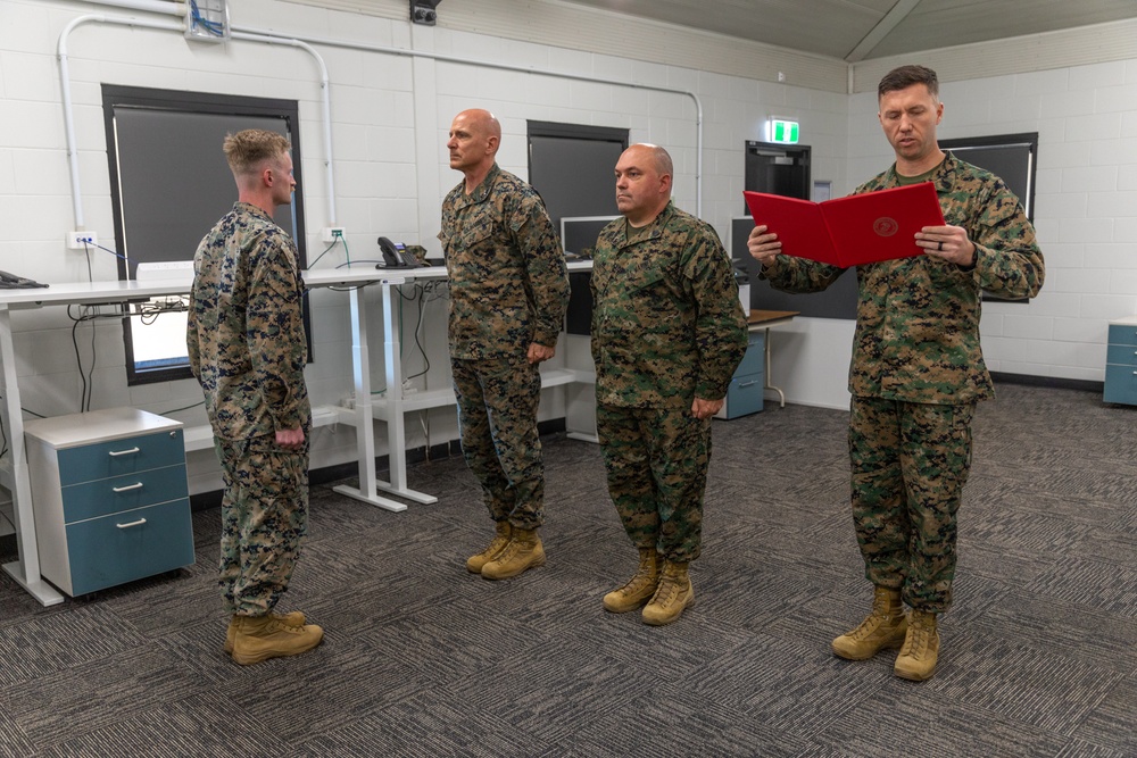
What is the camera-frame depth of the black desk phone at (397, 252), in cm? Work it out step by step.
Edge pixels: (379, 265), (423, 265)
True size across the line of sight ≈ 20.3 cm
Size in the image = 423 - 379 = 44 px
Focal length ≈ 910 px
Distance from the camera = focal length · true size / size in the image = 910 · 20.3 / 44 = 419.8 cm
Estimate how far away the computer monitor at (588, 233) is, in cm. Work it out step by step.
Edge pixels: (562, 218), (618, 217)
True size across the line of sight ≈ 32.8 cm
Size in the image = √((618 - 562)² + (218 - 217)²) = 56 px
Distance from the camera = focal length · true size / size in the image = 910 · 32.8 / 56 = 533.0 cm
